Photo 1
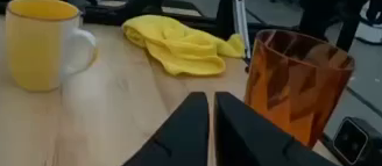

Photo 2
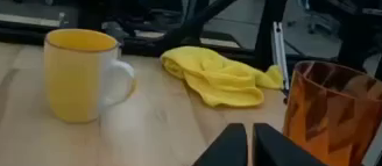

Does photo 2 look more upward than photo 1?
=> yes
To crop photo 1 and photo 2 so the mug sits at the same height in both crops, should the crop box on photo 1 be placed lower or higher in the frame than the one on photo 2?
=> higher
